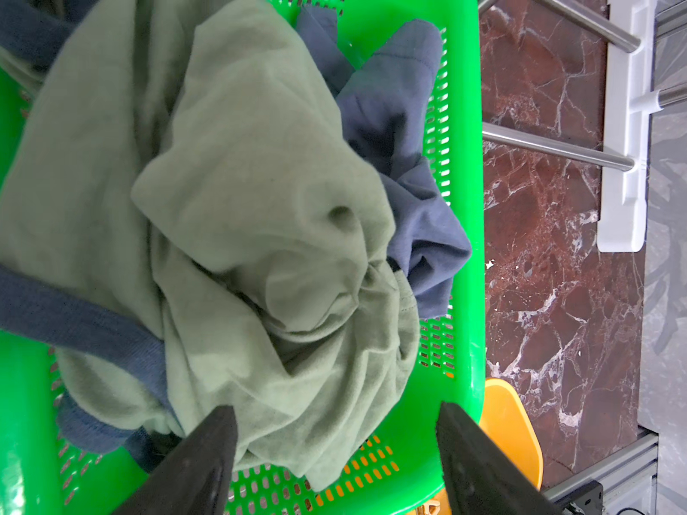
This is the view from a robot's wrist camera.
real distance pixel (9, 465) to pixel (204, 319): 4 inches
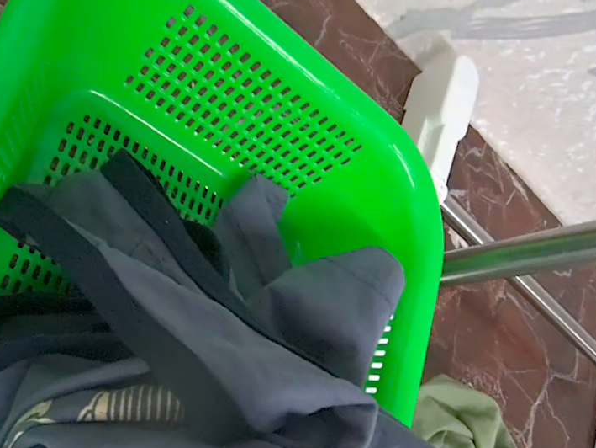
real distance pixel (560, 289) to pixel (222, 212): 17 inches
